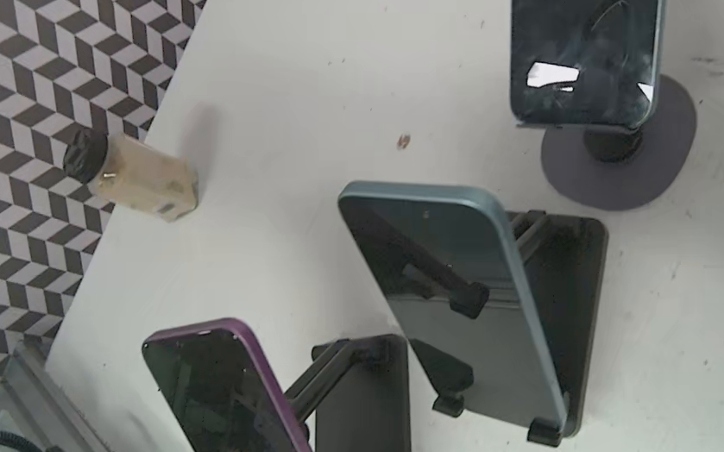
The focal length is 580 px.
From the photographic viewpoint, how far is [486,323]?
240mm

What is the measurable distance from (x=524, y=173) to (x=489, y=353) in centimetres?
13.6

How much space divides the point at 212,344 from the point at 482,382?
0.13m

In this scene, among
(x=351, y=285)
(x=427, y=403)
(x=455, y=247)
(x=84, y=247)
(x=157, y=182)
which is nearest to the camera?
(x=455, y=247)

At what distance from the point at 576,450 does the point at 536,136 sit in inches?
6.72

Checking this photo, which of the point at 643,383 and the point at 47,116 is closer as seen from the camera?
the point at 643,383

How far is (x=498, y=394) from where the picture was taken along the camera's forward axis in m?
0.28

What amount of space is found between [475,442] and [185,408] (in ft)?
0.53

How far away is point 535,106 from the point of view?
0.915 feet

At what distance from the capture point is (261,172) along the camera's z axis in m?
0.49

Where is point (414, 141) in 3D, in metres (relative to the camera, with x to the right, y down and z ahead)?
(0.039, -0.055, 0.408)

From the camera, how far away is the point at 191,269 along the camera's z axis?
20.13 inches

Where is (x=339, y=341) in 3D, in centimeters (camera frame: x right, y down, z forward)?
(-1.4, 7.2, 38.6)

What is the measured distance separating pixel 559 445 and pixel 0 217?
0.57 m

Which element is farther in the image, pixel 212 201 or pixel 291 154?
pixel 212 201

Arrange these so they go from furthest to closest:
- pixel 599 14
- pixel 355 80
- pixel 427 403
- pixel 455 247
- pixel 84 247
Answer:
1. pixel 84 247
2. pixel 355 80
3. pixel 427 403
4. pixel 599 14
5. pixel 455 247

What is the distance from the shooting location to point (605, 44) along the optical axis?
9.90 inches

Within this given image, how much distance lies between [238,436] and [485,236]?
0.16m

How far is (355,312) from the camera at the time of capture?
0.40 metres

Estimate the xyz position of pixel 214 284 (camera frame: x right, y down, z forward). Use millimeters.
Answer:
(-123, 47, 490)

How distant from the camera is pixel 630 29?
0.24m

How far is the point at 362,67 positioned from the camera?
0.46 m

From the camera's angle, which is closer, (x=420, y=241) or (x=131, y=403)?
(x=420, y=241)
